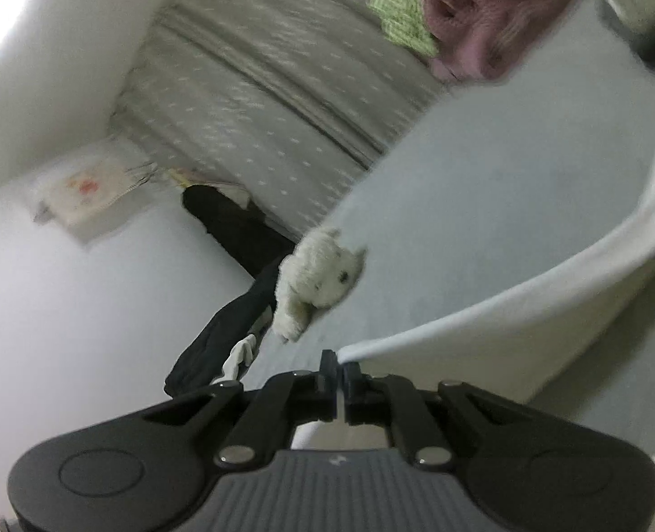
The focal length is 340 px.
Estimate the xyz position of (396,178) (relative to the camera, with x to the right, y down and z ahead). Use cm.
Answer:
(18.8, -24.0, 88.7)

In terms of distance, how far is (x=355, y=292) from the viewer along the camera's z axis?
0.561 metres

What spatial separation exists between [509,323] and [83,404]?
1.973m

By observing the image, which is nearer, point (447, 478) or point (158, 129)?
point (447, 478)

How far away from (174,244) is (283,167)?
1020 millimetres

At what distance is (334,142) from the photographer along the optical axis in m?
2.277

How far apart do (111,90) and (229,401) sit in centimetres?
323.3

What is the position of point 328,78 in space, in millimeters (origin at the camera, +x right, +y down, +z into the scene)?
(-3, -1295, 2060)

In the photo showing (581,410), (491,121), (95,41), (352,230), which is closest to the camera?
(581,410)

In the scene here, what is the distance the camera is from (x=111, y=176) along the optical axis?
215.5cm

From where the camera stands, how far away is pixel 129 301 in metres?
1.879

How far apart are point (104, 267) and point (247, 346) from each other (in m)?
1.636

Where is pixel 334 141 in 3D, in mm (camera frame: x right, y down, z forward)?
(49, -885, 2273)

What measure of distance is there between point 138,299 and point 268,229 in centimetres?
121.0

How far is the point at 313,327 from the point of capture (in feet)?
2.038

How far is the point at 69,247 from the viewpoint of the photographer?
1771 mm

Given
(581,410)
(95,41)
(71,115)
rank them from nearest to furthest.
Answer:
(581,410)
(95,41)
(71,115)

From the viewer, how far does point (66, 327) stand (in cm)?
149.9

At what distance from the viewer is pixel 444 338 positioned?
12.4cm

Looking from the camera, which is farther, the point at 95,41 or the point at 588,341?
the point at 95,41

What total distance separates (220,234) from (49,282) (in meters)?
1.408

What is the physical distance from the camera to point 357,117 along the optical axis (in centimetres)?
216.2

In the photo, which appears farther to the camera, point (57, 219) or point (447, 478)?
point (57, 219)
